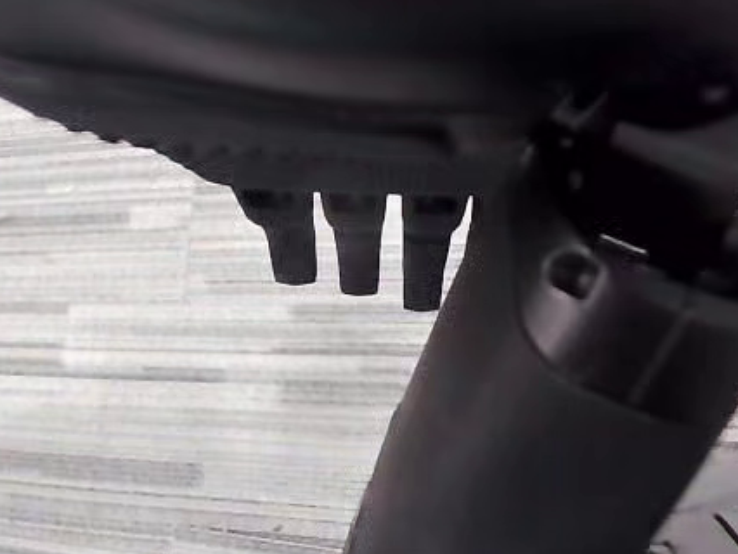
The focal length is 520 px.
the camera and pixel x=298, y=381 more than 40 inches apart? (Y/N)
N
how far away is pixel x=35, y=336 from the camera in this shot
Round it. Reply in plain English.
In camera coordinates, pixel x=35, y=336 has a depth of 32 inches.
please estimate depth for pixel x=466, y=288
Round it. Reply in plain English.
From the viewpoint of this photo, pixel x=466, y=288 is 3 inches away.
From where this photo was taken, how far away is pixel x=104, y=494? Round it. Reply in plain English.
Pixel x=104, y=494 lies at roughly 28 inches from the camera.
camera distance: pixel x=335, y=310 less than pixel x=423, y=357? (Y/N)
N
